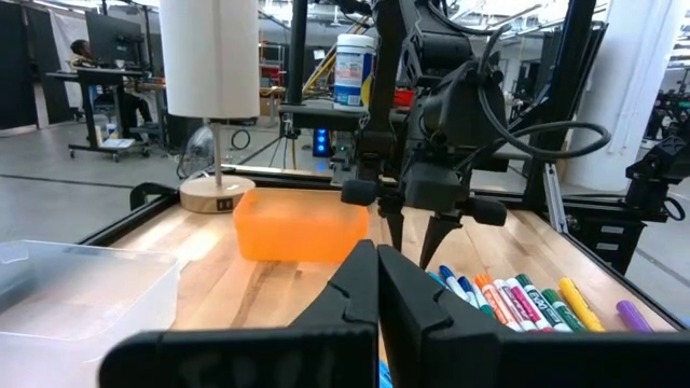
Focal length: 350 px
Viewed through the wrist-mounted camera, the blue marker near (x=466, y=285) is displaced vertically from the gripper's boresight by 6.4 inches down.
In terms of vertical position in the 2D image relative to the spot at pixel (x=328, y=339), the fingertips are further up.
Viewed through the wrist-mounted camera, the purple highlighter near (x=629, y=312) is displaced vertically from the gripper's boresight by 6.9 inches down.
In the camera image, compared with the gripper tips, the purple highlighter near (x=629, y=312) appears lower.
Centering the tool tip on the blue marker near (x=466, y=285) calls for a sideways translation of 4.6 inches to the right.
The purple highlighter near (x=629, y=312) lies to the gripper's right.
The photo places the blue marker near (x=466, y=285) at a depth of 14.8 inches.
